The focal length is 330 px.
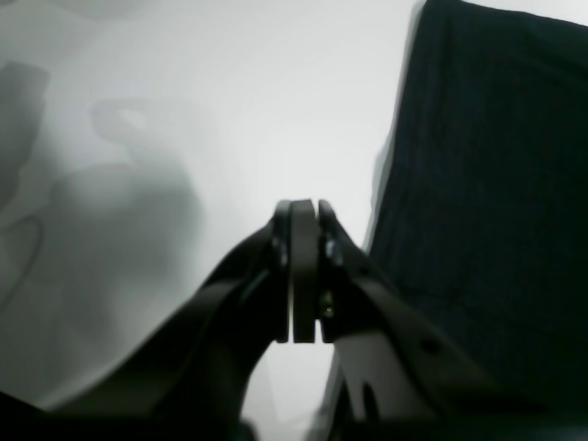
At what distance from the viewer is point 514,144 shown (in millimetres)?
203

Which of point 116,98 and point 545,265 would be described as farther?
point 116,98

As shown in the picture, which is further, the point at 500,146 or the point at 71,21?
the point at 71,21

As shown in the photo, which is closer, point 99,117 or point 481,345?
point 481,345

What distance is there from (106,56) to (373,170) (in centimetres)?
23.6

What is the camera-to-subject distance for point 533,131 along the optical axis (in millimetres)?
203

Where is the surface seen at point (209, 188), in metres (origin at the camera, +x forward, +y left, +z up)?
(0.230, 0.058, 0.022)

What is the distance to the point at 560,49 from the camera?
212 millimetres

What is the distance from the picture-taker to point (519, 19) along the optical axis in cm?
22.1

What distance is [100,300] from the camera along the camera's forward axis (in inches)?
8.88

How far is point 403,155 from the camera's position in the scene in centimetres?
21.3

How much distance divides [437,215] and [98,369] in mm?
237

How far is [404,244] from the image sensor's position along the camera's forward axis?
201mm

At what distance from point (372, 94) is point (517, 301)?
156 mm

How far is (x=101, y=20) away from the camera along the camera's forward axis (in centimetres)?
28.4

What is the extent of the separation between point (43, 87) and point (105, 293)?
18.7 cm

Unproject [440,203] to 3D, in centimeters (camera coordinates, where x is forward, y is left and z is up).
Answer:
(20.2, -9.0, 1.1)

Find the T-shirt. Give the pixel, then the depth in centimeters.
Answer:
(525, 184), 19.8 centimeters
